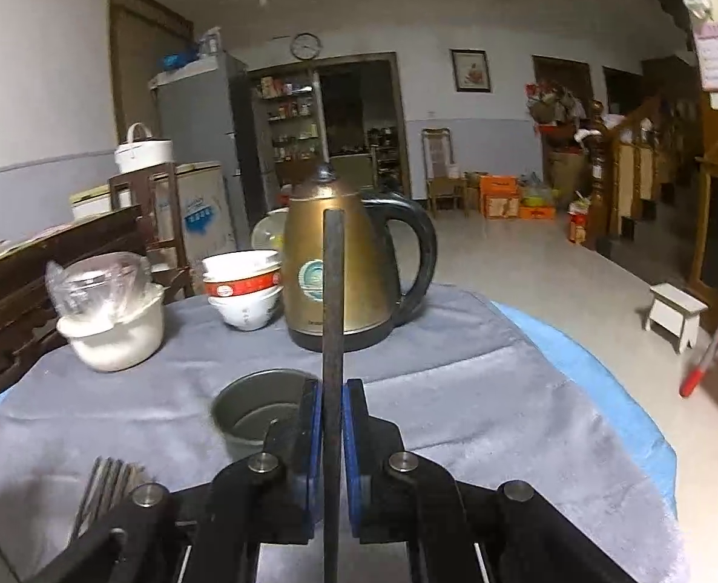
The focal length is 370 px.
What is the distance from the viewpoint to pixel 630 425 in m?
0.275

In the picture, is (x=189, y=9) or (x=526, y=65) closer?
(x=189, y=9)

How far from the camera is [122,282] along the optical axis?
437 mm

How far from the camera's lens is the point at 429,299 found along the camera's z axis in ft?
1.975

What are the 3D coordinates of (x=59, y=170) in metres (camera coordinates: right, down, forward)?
(-1.612, -0.673, 1.463)

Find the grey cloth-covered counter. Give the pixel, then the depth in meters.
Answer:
[473,409], 0.349 meters

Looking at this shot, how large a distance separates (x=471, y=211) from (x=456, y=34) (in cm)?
230.2

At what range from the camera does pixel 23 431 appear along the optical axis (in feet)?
1.006

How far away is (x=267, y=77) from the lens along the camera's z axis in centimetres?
406.7

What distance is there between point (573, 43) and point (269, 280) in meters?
5.537

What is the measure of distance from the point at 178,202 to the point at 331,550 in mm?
1633

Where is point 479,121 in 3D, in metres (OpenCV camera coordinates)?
(1.547, -2.125, 4.175)

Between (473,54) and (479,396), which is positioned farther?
(473,54)

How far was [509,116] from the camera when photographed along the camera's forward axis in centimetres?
413.8

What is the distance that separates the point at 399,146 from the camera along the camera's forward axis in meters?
4.479

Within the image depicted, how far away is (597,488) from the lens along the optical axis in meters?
0.224

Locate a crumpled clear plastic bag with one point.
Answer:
(101, 286)

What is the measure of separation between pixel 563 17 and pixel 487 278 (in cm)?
433.1

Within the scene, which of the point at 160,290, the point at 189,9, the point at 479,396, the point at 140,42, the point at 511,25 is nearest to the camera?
the point at 479,396
